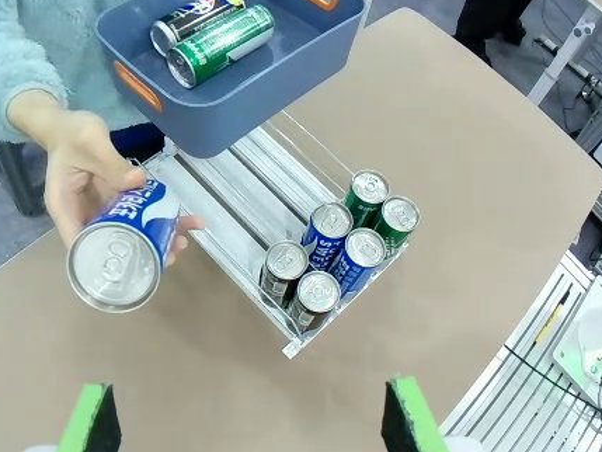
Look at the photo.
Q1. Where along the depth axis is the green tin located at 223,40, counting from the camera? (Unit: centimeters) Reply in plain English.
A1. Around 54.9 cm.

Q2. How far away from the viewer does point 525,48 sit? (Unit: centimeters) Reply in plain English.
A2. 258.2 cm.

Q3. From the camera's point of view, how much farther is point 254,273 than point 83,37? (Unit: centimeters) Reply in plain English.
A3. It's 11.6 cm deeper.

